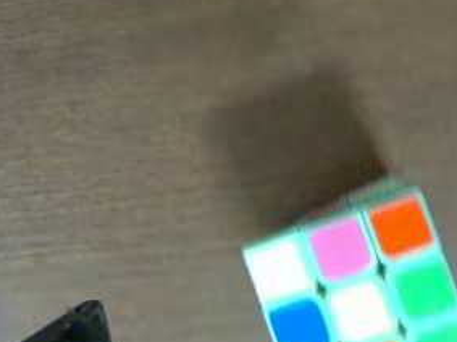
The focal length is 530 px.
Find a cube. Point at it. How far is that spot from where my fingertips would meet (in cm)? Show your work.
Where the fingertips would meet: pixel (299, 330), depth ≈ 9.5 cm
Cube: pixel (349, 275), depth ≈ 14.5 cm
Forward = object depth - fingertip depth = 14.5 - 9.5 = 5.0 cm
Right of the fingertips ≈ 1.4 cm
Down from the fingertips ≈ 0.3 cm
Distance = sqrt(forward^2 + right^2 + down^2) = sqrt(5.0^2 + 1.4^2 + 0.3^2) = 5.2 cm
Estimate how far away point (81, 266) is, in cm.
22.0
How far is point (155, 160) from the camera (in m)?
0.22
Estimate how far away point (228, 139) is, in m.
0.22
